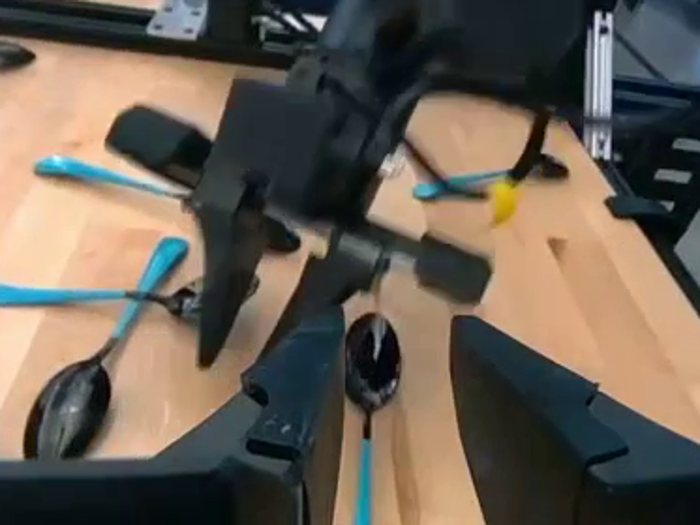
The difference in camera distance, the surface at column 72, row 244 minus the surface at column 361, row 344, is 51 millimetres.
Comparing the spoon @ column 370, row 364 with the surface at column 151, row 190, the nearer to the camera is the spoon @ column 370, row 364.
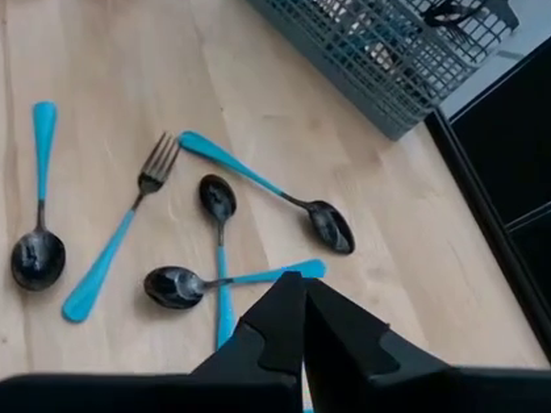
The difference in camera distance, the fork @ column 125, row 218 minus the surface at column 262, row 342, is 270 millimetres.
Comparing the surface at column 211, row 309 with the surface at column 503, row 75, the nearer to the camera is the surface at column 211, row 309.
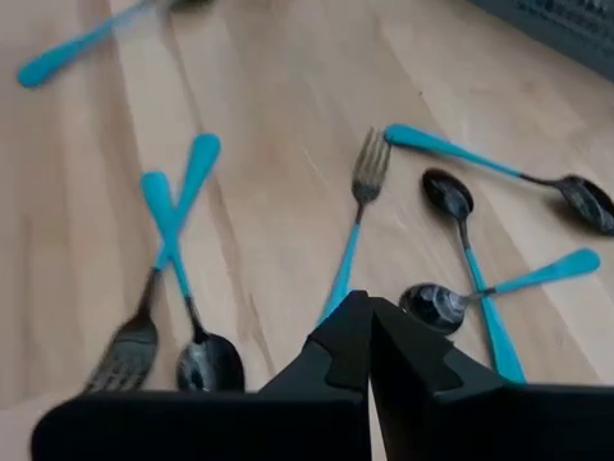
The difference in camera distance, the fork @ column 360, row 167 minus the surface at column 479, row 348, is 62 millimetres.
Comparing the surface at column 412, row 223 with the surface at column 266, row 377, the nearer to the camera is the surface at column 266, row 377.
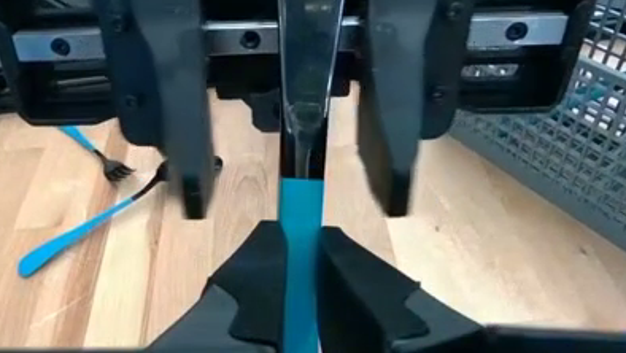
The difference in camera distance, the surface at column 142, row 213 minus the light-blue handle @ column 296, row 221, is 343 millimetres.
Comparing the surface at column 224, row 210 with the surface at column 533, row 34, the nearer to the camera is the surface at column 533, row 34.
